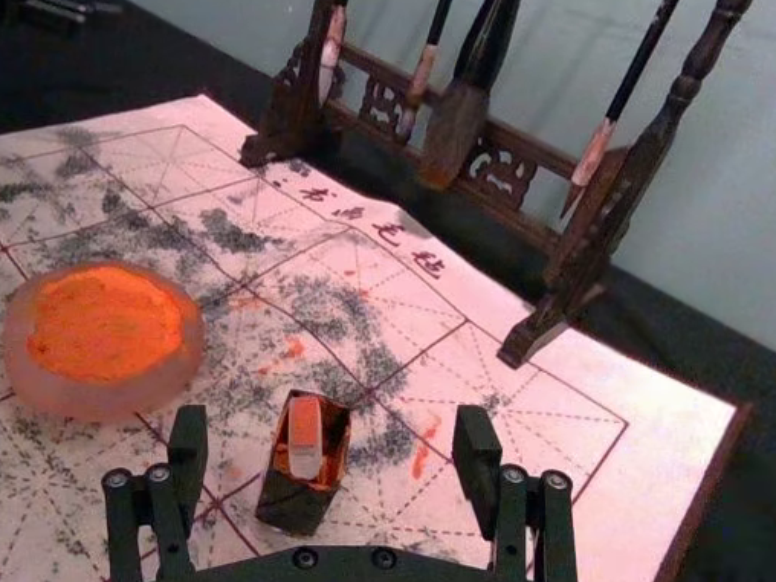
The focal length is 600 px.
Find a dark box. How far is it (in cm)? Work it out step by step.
Pixel: (297, 509)
Opposite edges: (287, 532), (326, 397)
Span in pixels = √((326 - 287)² + (532 - 397)²) = 141 px
Actual span ≈ 5.4 cm
Distance = focal length · actual span / span in pixels = 600 · 5.4 / 141 = 23.0 cm
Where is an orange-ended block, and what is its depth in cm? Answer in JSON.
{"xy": [306, 425], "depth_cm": 19.4}
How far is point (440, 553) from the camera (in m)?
0.241
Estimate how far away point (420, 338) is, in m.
0.344
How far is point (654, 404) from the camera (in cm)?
32.6
